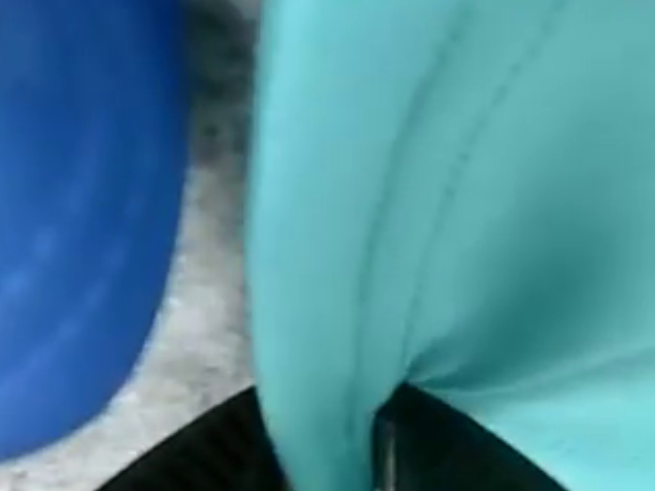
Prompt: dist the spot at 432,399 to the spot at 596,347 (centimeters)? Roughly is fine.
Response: Around 2 centimeters, point to point.

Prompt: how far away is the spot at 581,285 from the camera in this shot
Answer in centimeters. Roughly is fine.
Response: Estimated at 11 centimeters.

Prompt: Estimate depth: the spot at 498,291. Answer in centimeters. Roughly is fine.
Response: Estimated at 11 centimeters.

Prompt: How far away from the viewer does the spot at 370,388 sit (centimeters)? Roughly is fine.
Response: 12 centimeters from the camera.

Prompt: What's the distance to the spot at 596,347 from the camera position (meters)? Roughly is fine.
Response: The spot at 596,347 sits about 0.12 meters away.

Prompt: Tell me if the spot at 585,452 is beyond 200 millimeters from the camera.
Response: Nope

